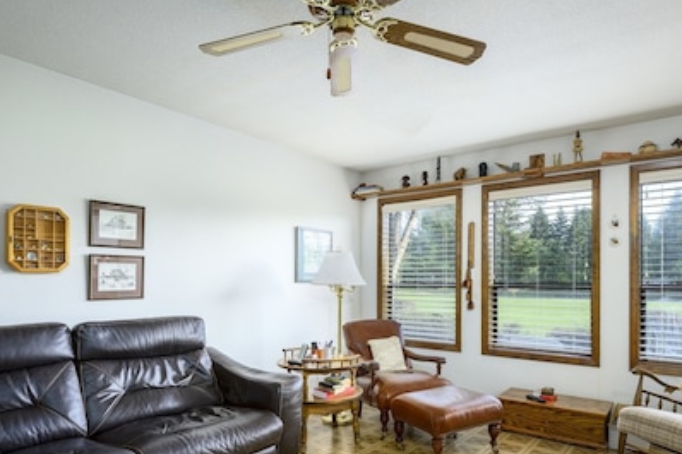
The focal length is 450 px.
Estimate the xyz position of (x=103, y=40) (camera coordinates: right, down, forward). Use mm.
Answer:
(-1352, -1043, 2807)

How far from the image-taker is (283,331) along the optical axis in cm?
460

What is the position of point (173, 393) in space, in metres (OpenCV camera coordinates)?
(-1.16, 1.17, 3.09)

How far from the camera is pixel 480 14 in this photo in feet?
7.99

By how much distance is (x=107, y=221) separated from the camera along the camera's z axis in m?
3.39

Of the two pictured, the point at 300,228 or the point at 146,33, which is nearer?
the point at 146,33

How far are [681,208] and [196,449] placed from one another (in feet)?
13.4

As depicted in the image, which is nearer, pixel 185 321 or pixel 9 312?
pixel 9 312

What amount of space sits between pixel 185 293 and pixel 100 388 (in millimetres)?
1097

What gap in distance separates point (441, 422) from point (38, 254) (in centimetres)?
294

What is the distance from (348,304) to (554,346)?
2359 mm

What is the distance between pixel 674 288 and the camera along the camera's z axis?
362cm

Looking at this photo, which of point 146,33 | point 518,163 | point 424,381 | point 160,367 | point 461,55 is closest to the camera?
point 461,55

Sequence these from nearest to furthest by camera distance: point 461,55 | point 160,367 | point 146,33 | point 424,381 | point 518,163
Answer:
point 461,55, point 146,33, point 160,367, point 424,381, point 518,163

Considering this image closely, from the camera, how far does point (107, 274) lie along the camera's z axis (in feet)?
11.0

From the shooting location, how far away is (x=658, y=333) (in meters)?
3.65

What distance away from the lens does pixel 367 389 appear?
3.86m

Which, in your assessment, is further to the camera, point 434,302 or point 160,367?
point 434,302

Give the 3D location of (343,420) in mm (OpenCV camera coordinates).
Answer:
(27, 1851, 4110)

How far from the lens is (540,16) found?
95.7 inches

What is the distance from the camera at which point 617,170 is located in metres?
3.97

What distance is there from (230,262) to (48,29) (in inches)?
83.6

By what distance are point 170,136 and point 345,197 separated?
2.28 metres
